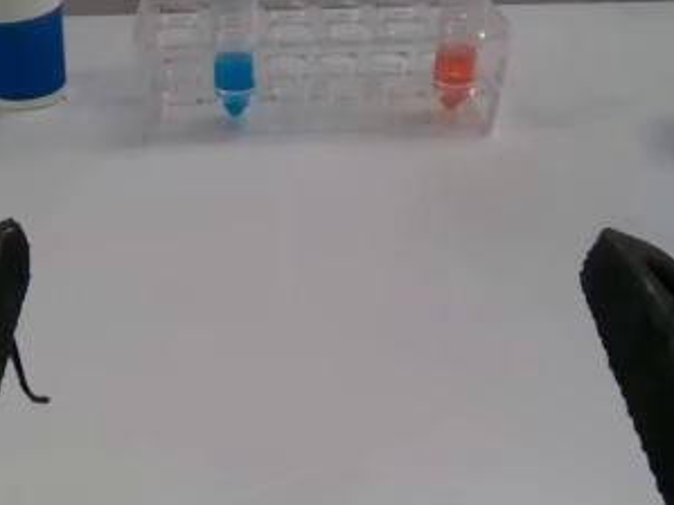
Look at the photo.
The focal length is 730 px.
distance from camera to pixel (21, 210)? Answer: About 414 mm from the camera.
Which is closest to the camera between pixel (235, 296) and pixel (282, 167)? Answer: The nearer one is pixel (235, 296).
Is it the case that pixel (104, 235) is closer to the camera than pixel (438, 409)? Answer: no
